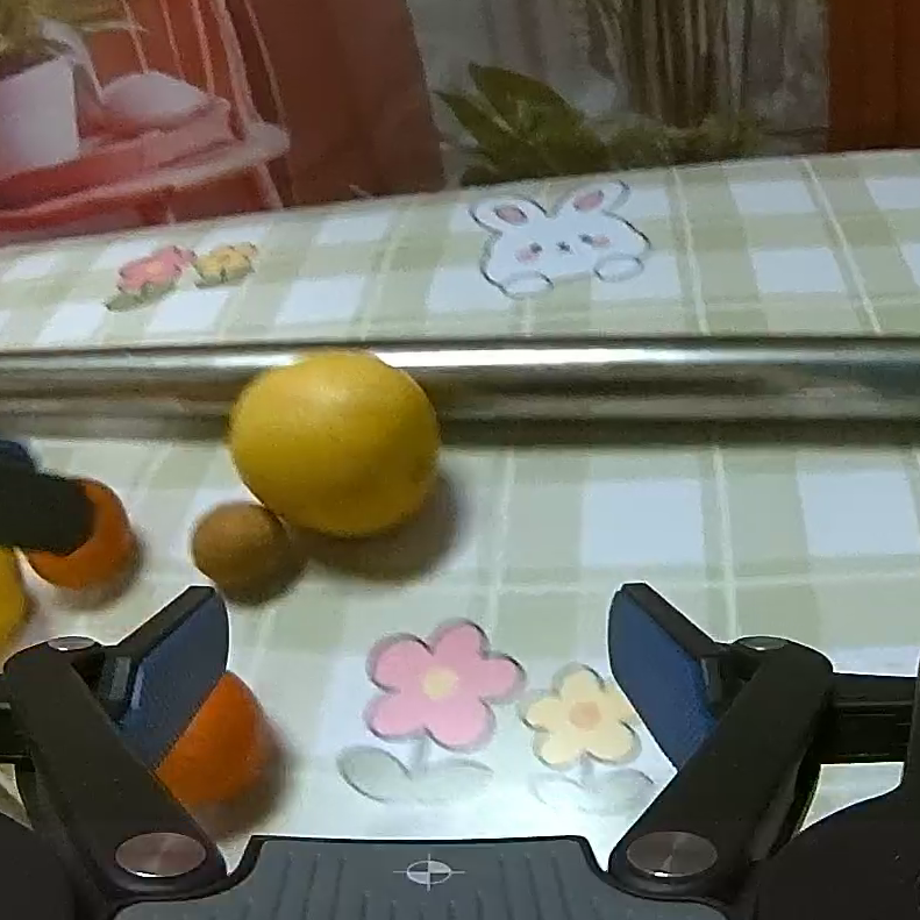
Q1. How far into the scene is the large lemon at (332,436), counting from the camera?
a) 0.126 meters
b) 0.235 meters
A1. b

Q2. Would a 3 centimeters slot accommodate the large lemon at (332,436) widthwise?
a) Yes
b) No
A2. b

